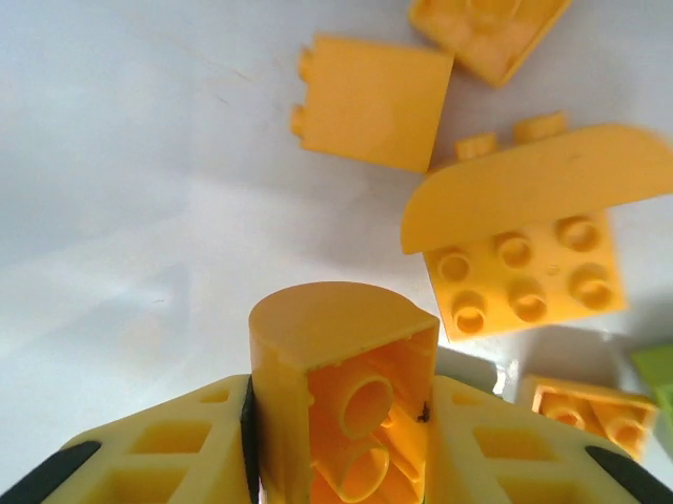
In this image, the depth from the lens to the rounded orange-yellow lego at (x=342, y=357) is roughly 0.069 m.
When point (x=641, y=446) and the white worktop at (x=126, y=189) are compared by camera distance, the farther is the white worktop at (x=126, y=189).
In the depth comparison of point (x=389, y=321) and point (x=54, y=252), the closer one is point (x=389, y=321).
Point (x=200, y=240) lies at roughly 0.151 m from the camera.
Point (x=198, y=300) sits 0.159 m from the camera.
